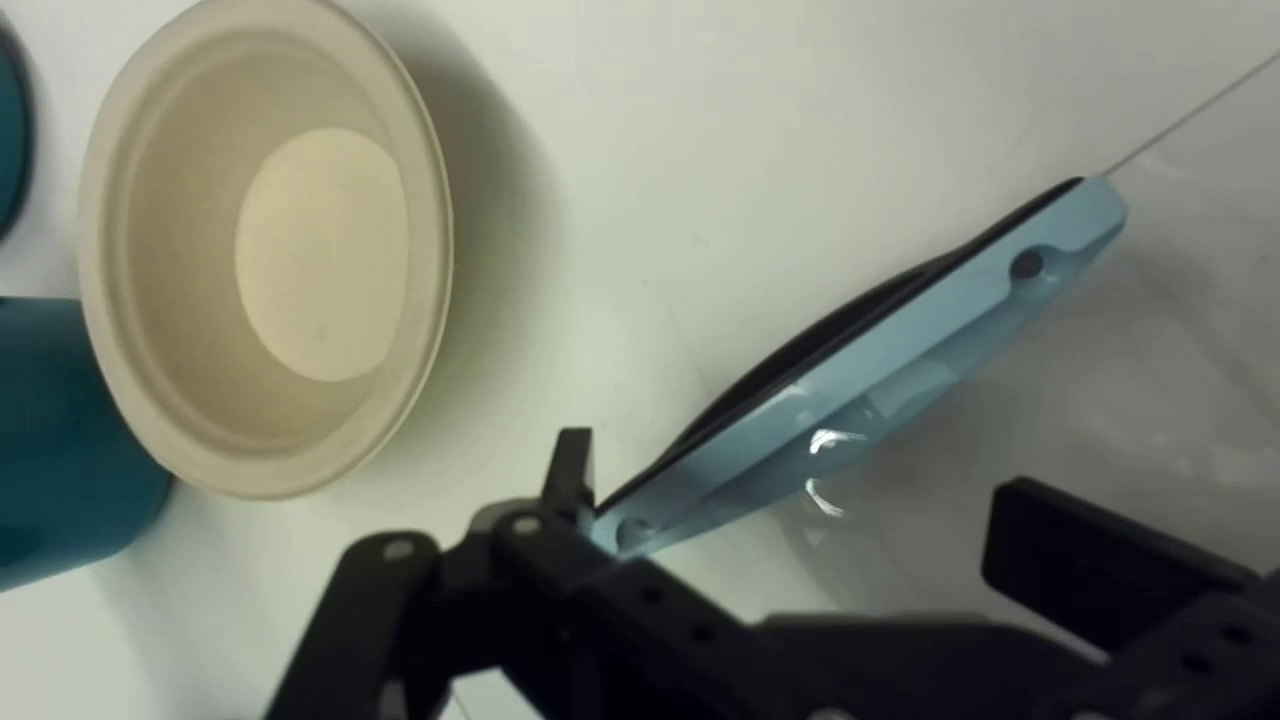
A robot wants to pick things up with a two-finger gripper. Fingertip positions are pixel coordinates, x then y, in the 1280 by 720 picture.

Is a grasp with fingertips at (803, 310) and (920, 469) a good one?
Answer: Yes

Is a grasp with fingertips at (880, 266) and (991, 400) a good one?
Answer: Yes

